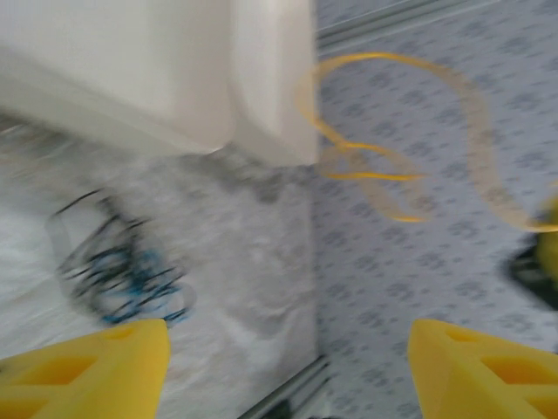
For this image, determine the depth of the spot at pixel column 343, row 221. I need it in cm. 76.5 cm
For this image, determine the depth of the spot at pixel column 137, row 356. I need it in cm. 7.7 cm
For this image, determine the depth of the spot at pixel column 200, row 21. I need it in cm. 35.9 cm
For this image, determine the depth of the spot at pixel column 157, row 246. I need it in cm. 33.2 cm
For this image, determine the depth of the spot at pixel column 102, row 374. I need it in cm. 6.4 cm
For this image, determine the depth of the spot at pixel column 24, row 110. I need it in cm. 20.9 cm
